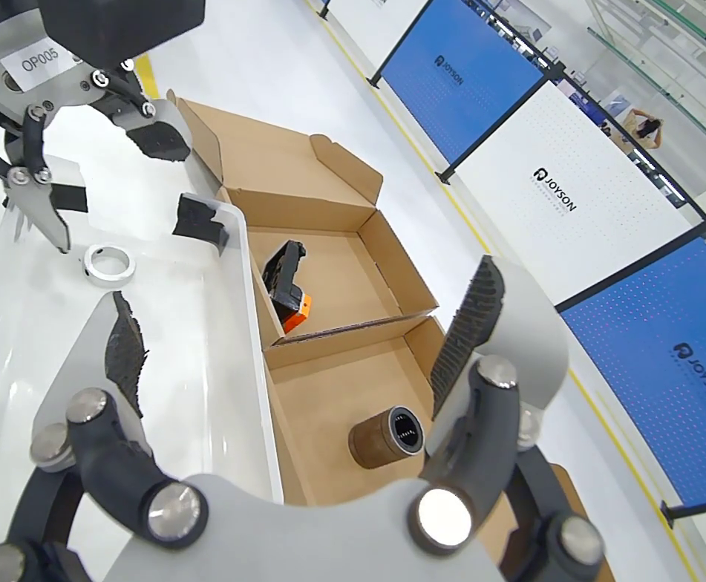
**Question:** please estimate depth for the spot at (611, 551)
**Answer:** 67.4 inches

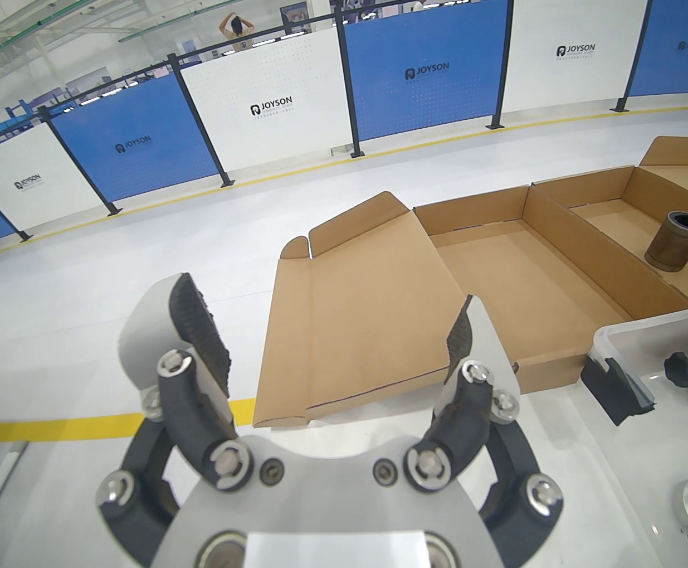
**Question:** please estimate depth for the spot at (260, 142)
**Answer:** 100.5 inches

